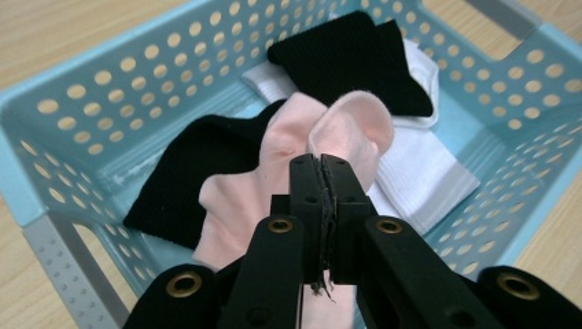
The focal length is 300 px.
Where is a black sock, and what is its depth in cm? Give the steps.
Pixel: (341, 58)
Opposite edges: (271, 47), (407, 67)
Size in the image = √((407 - 271)² + (67 - 47)²) = 137 px
Physical size ≈ 10.5 cm
Distance = focal length × physical size / size in the image = 300 × 10.5 / 137 = 23.0 cm
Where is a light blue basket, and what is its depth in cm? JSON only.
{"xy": [94, 117], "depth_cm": 17.6}
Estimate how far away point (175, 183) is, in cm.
20.2
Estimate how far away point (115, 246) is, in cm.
15.2
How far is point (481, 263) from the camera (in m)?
0.137
